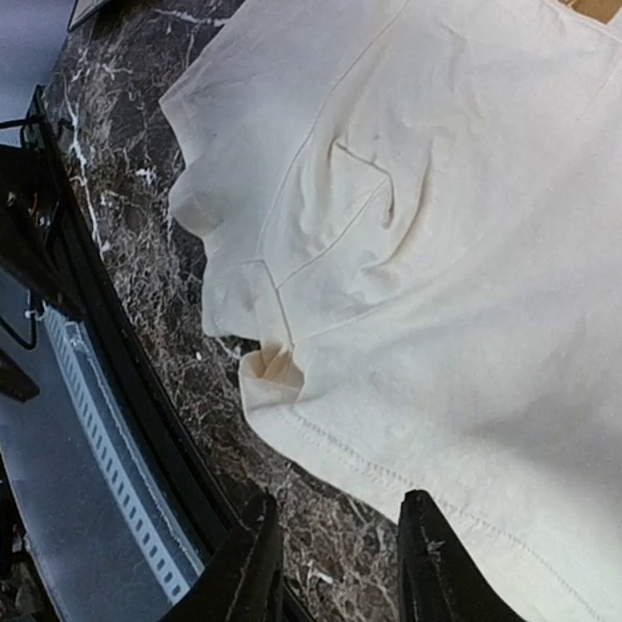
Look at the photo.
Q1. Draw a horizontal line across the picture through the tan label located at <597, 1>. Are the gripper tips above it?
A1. No.

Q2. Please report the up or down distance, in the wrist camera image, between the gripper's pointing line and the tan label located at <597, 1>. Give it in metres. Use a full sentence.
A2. To line the gripper up with the tan label located at <597, 1> in its own frame, it must move 0.132 m up.

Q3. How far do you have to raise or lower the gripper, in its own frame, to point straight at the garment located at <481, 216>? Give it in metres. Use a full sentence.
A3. The up/down offset of the garment located at <481, 216> from the tool axis, in the gripper's frame, is 0.049 m up.

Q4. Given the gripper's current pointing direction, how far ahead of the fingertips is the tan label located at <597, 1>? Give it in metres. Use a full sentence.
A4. Projected onto the approach axis, the distance from the fingertips to the tan label located at <597, 1> comes to 0.092 m.

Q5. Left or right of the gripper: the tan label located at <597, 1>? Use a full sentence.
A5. From the hand's current position, the tan label located at <597, 1> is to the right.

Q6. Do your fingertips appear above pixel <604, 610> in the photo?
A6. Yes.

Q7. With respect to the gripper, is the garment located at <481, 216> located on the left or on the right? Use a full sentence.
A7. Measured against the claw, the garment located at <481, 216> lies right.

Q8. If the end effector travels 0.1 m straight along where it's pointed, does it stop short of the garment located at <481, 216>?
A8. no

